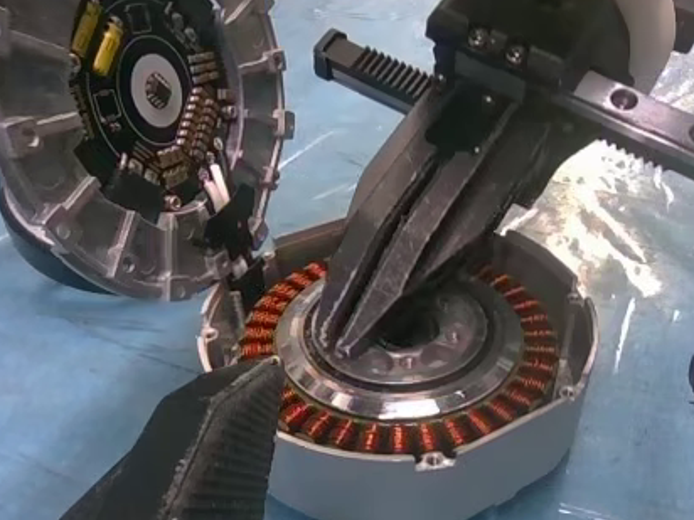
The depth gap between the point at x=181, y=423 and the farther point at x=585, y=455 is 7.7 cm.
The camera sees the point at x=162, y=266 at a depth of 14.7 cm.
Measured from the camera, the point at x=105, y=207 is 13.3 cm away.
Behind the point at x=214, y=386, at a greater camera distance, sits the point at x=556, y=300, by 7.5 cm.
